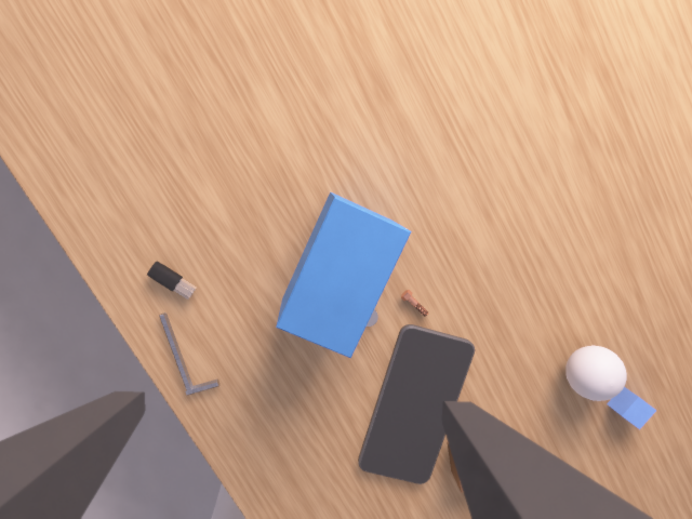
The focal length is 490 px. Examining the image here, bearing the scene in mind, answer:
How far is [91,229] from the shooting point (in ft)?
1.36

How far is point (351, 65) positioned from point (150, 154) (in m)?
0.18

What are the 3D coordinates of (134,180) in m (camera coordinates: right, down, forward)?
(-0.180, -0.068, 0.411)

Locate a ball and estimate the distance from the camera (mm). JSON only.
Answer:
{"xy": [596, 373], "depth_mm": 425}

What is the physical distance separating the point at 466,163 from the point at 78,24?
0.34 meters

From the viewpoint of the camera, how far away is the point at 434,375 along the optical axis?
17.86 inches

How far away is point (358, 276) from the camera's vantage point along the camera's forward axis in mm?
352

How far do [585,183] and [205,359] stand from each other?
379 mm

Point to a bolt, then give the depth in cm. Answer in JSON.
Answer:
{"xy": [409, 297], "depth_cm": 43.7}

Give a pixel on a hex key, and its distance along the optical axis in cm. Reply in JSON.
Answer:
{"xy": [181, 361], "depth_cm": 43.6}

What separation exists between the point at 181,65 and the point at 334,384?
310 mm

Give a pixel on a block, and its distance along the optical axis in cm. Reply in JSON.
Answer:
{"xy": [341, 275], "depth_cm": 35.1}

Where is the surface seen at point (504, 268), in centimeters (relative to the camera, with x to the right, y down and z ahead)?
(14.5, 0.8, 44.9)

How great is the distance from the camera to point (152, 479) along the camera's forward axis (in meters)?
0.89

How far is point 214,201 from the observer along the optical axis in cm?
41.9

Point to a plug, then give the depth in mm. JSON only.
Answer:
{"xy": [171, 280], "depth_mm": 416}

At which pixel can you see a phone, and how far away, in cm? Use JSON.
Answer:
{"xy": [414, 403], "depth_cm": 45.7}

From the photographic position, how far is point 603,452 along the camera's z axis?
0.49 meters

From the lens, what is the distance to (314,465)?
0.47m

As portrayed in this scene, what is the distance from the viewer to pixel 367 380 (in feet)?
1.50

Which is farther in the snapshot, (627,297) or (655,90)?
(627,297)
